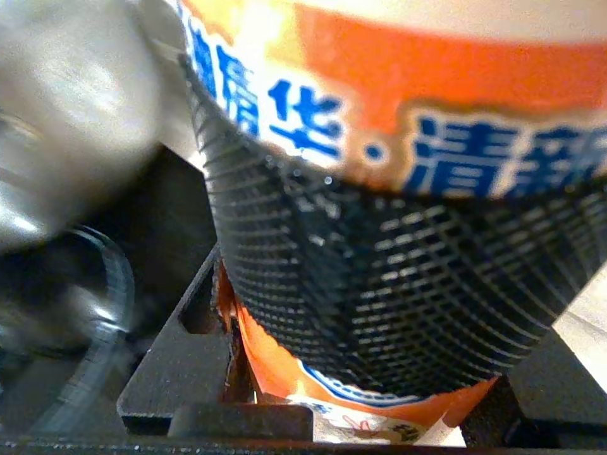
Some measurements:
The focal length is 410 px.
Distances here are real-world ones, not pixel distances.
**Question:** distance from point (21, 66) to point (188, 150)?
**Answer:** That's roughly 13.8 centimeters.

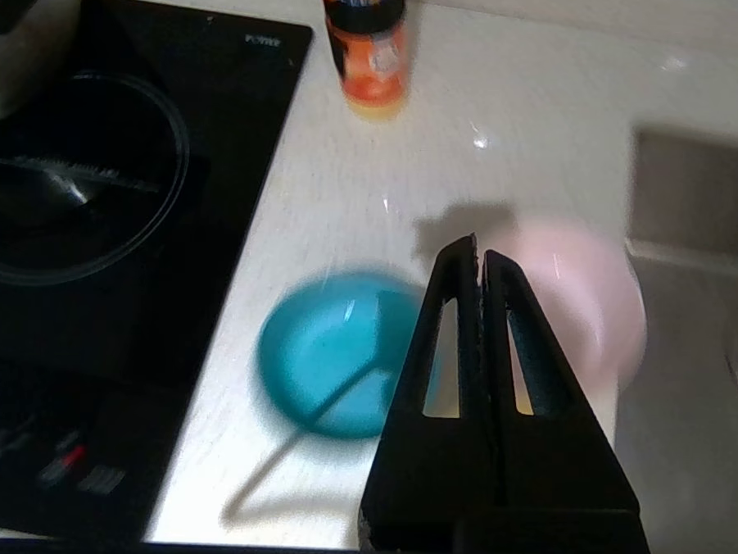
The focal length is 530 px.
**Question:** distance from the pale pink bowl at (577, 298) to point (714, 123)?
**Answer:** That's roughly 20.2 centimeters.

